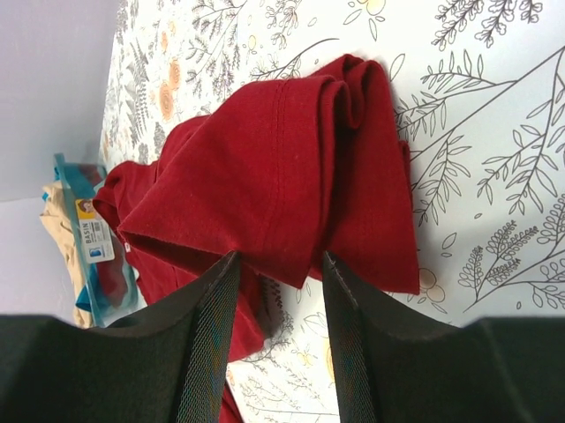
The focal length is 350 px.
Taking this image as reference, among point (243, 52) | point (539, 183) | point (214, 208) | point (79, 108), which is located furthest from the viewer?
point (79, 108)

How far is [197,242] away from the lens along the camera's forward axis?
0.152 m

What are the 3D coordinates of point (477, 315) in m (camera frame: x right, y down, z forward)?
(0.077, 0.040, 0.137)

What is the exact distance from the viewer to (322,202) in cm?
14.5

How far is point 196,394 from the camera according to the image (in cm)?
7.6

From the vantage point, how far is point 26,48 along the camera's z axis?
1.551 ft

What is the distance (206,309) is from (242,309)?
0.478 feet

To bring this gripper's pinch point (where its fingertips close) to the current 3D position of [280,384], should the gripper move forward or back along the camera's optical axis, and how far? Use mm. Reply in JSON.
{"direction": "forward", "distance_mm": 129}

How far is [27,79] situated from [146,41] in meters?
0.277

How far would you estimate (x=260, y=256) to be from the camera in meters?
0.151

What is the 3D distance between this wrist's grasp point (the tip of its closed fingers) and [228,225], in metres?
0.027

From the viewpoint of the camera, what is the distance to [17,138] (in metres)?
0.637

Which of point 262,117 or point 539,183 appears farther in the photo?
point 262,117

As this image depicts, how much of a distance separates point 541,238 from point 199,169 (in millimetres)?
135

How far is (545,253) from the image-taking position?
114mm

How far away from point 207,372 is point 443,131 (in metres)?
0.119

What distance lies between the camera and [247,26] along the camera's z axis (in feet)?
0.735

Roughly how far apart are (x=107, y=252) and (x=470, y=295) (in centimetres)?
65.5

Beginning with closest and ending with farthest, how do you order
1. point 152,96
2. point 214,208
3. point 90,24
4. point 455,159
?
point 455,159, point 214,208, point 152,96, point 90,24

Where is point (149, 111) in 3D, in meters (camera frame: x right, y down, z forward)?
(-0.160, -0.125, 0.415)

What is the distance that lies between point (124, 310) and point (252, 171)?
64.6cm

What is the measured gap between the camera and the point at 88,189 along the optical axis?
2.196ft

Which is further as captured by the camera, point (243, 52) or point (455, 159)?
point (243, 52)

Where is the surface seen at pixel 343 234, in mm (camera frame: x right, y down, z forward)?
(27, 9, 155)

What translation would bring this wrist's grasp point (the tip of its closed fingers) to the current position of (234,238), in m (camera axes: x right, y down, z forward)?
(-0.020, -0.009, 0.002)

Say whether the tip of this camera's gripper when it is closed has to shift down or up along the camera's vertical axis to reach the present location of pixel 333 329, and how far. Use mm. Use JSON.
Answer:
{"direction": "down", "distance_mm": 18}

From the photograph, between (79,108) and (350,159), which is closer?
(350,159)
